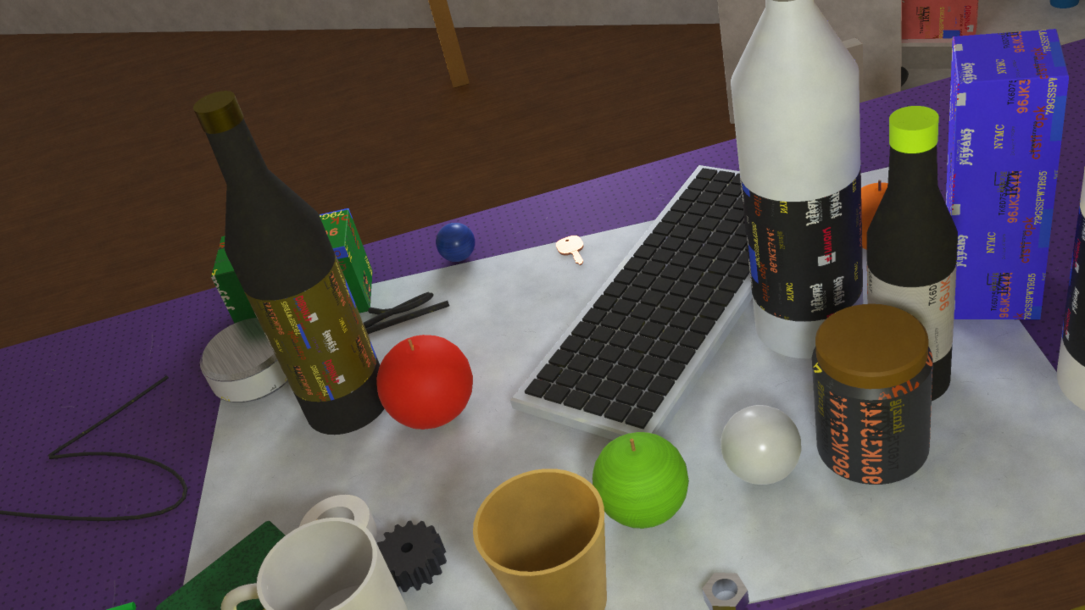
* **range to the surface at <445, 203>:** 264 centimetres.
* **the bottle at <292, 280> depth:** 80 centimetres.
* **depth at the can at <242, 363>:** 95 centimetres.
* **3D dist the nut at <724, 585> to the bottle at <292, 280>:** 38 centimetres.
* **estimated 3D distance, the surface at <648, 390> to the can at <242, 363>:** 37 centimetres.
* **the surface at <52, 230> distance to camera:** 294 centimetres.
* **less depth (the nut at <724, 585> vs the surface at <466, 102>):** The nut at <724, 585>.
* **camera-to-surface at <156, 202> distance:** 295 centimetres.
